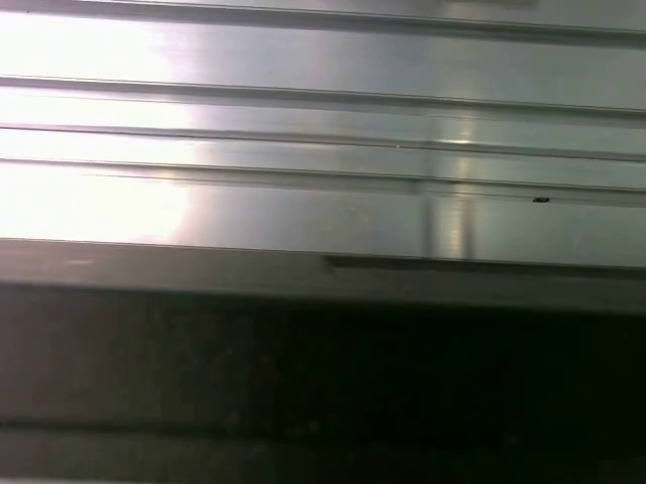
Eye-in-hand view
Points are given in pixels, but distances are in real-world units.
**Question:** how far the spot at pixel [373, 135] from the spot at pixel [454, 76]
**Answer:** Roughly 5.0 centimeters

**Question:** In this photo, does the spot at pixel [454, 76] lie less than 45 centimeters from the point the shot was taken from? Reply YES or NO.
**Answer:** YES

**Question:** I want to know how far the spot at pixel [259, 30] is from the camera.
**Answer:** Roughly 19.6 centimeters

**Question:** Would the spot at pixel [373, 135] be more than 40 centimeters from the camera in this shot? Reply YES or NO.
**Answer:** NO

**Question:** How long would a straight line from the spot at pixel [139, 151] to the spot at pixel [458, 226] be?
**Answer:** Roughly 16.6 centimeters

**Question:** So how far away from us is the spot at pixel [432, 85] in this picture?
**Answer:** Roughly 19.9 centimeters

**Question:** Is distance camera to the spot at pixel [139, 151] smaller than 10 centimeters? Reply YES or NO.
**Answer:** NO

